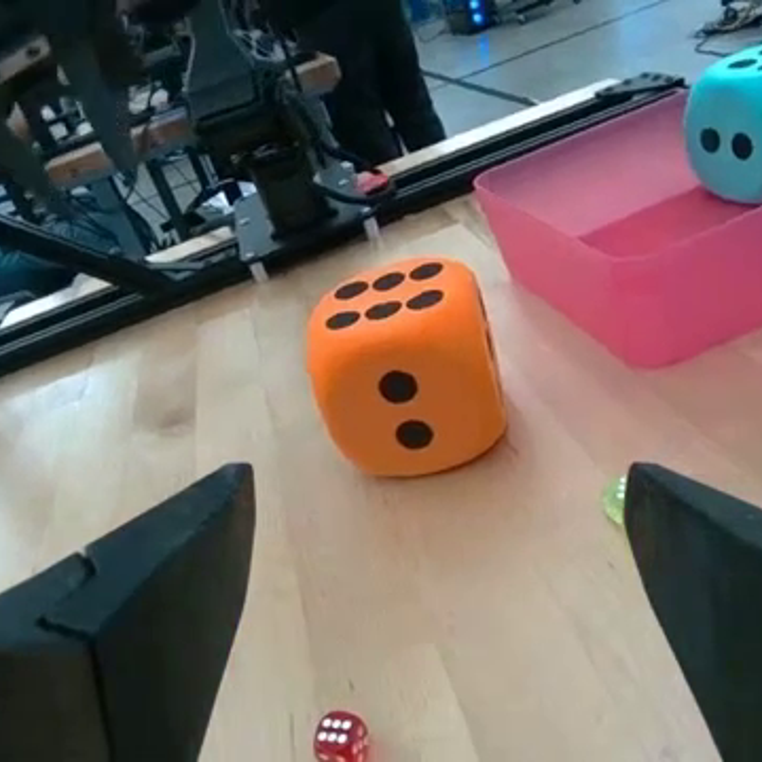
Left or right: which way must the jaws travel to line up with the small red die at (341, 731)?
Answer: left
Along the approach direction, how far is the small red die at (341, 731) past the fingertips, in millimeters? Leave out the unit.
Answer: 71
